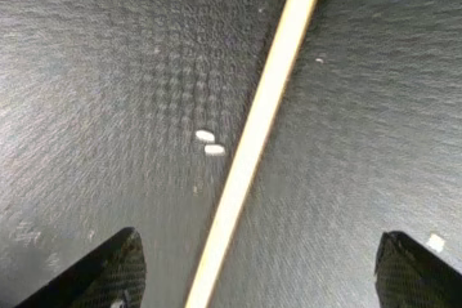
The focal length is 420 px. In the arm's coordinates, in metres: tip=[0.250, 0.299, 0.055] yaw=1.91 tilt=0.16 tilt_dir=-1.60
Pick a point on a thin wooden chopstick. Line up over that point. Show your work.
Thin wooden chopstick: at (272, 99)
Going straight down, the gripper lands at: (287, 138)
Error right in the image ~ -0.006 m
Error up in the image ~ 0.014 m
Image right, in the arm's axes = (cos(yaw), sin(yaw)) = (cos(1.91), sin(1.91)) = (-0.333, 0.943)
Image up, in the arm's axes = (-sin(yaw), cos(yaw)) = (-0.943, -0.333)
Move = error right * image right + error up * image up = -0.006 * (-0.333, 0.943) + 0.014 * (-0.943, -0.333) = (-0.011, -0.010) m
Goal = tip + move = (0.250, 0.299) + (-0.011, -0.010) = (0.239, 0.289) m
Length of the move = sqrt((-0.011)**2 + (-0.010)**2) = 0.015 m
Already lined up (within 0.02 m)? 0.015 < 0.02, so yes
